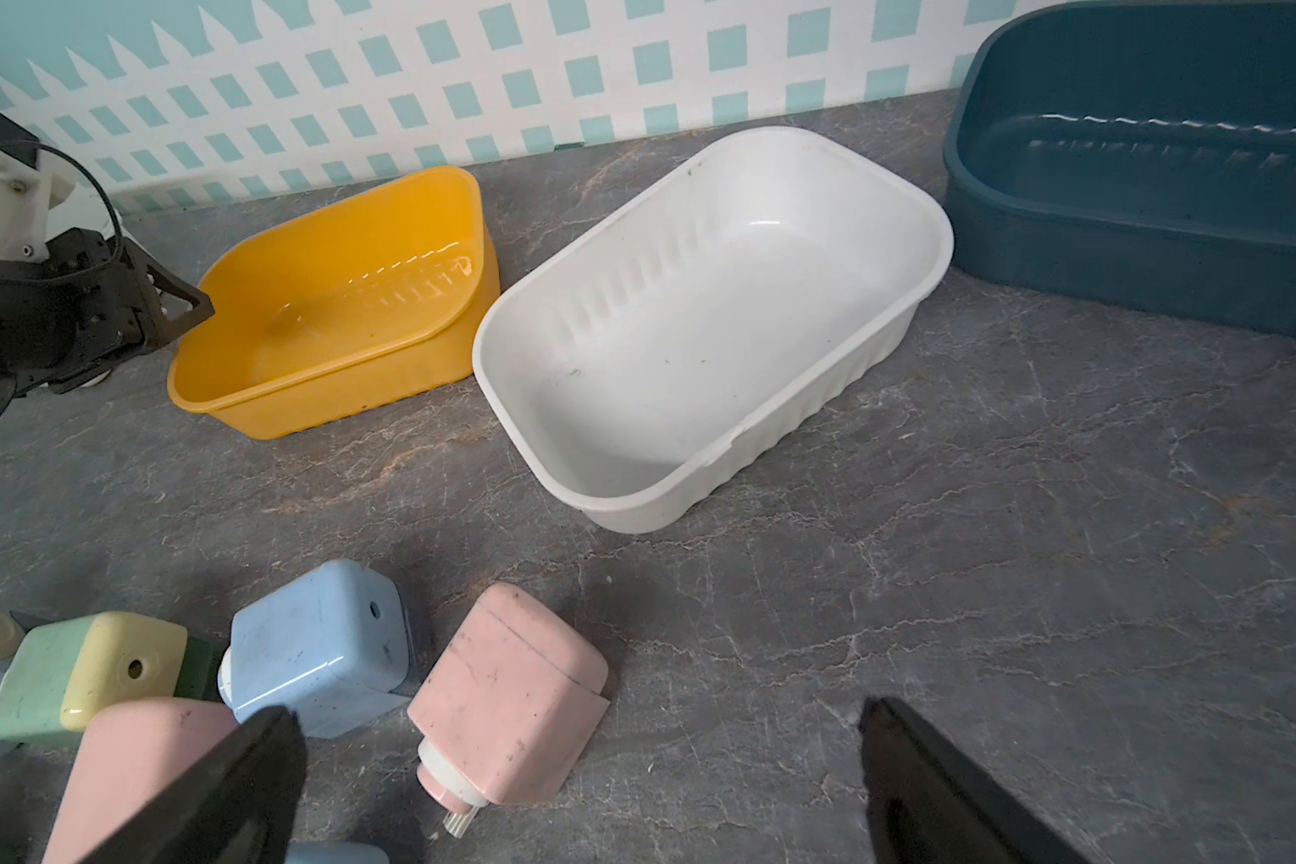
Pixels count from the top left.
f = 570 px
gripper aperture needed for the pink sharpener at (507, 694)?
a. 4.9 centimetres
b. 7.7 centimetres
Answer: b
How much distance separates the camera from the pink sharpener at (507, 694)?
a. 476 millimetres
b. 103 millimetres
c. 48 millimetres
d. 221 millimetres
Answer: d
